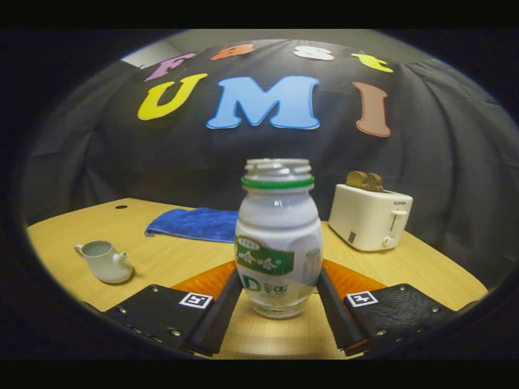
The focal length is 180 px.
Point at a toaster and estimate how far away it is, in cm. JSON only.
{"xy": [368, 215], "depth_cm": 29.2}
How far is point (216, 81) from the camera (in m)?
0.468
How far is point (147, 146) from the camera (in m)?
0.581
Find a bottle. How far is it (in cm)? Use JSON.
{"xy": [278, 246], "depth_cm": 9.8}
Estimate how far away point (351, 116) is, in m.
0.458
